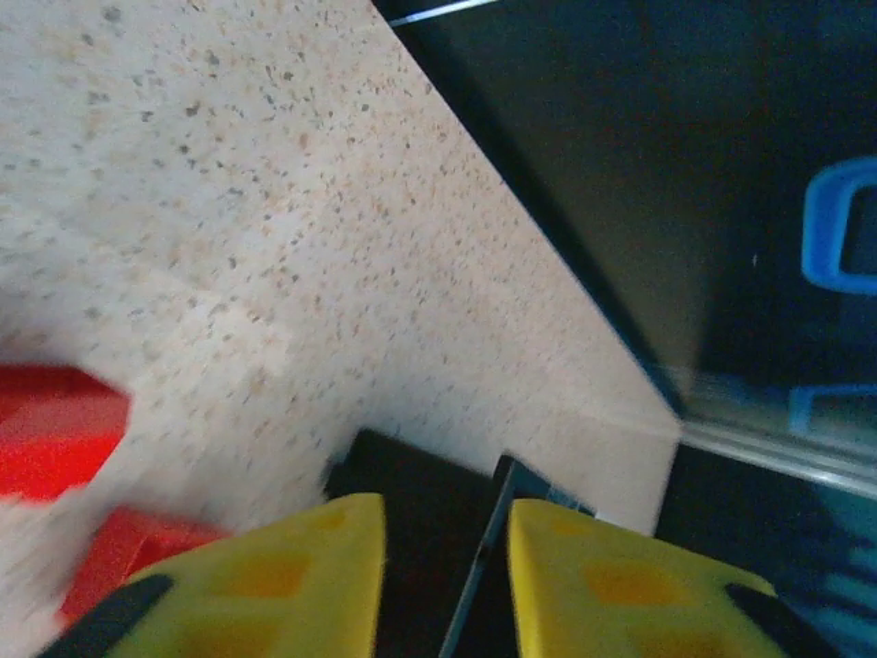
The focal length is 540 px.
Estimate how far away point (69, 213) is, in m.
0.137
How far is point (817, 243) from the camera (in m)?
0.276
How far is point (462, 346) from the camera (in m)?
0.294
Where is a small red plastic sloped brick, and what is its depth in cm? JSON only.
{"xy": [62, 417], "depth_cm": 11.6}
